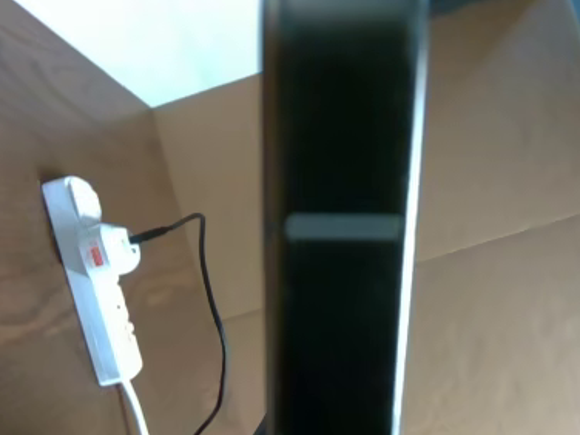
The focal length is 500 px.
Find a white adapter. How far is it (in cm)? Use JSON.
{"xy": [99, 255], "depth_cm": 46.6}
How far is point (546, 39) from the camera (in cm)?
87.4
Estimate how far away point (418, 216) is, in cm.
90.4
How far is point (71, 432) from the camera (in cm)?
41.9
